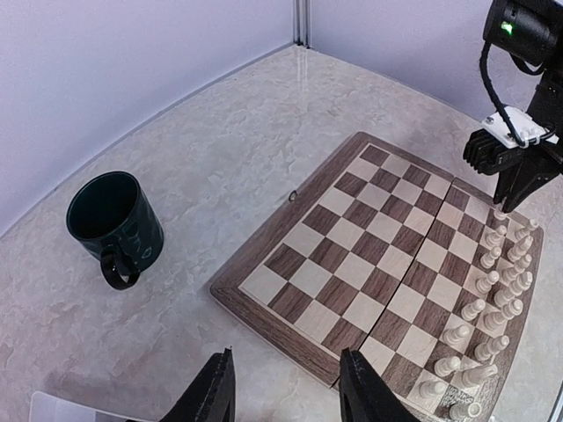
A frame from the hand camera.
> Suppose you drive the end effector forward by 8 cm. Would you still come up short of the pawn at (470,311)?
yes
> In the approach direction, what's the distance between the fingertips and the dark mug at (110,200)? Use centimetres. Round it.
Depth-wise, along the approach, the dark mug at (110,200) lies in front of the fingers by 23 cm.
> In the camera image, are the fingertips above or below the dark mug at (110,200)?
The fingertips appear below the dark mug at (110,200) in the camera image.
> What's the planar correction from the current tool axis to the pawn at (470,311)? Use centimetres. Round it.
The sideways and vertical offset from the gripper's axis to the pawn at (470,311) is 17 cm to the right and 10 cm down.
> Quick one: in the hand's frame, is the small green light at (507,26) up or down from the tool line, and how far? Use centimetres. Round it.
The up/down offset of the small green light at (507,26) from the tool axis, in the gripper's frame, is 15 cm up.
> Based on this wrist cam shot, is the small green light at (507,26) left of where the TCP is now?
no
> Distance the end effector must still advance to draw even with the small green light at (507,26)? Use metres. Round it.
Only counting the approach direction, the small green light at (507,26) is forward of the fingertip plane by 0.17 m.
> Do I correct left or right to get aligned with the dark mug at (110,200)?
The side of the gripper that the dark mug at (110,200) is on is the left.
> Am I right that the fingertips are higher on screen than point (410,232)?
No.
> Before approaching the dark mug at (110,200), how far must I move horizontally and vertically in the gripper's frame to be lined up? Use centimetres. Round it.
The sideways and vertical offset from the gripper's axis to the dark mug at (110,200) is 19 cm to the left and 4 cm down.
